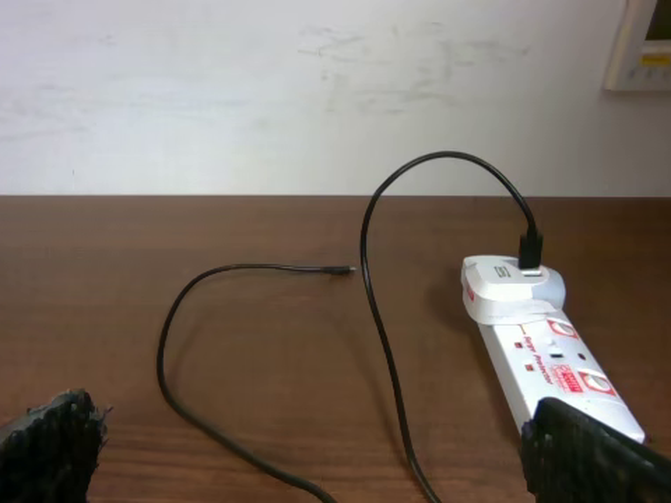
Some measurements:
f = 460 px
Next: pixel (x=633, y=90) or pixel (x=566, y=391), which is closer to the camera? -> pixel (x=566, y=391)
I need the actual distance from pixel (x=633, y=90) to pixel (x=526, y=182), not the on-screen one. [cm] Roughly is fine. -> 16 cm
Which is farther away in this picture, pixel (x=526, y=182) or pixel (x=157, y=447)? -> pixel (x=526, y=182)
Give me the range from the camera to pixel (x=379, y=30). [cm] Roughly is fine. -> 53 cm
Let me know the depth of pixel (x=660, y=173). [cm] Roughly is fine. -> 62 cm
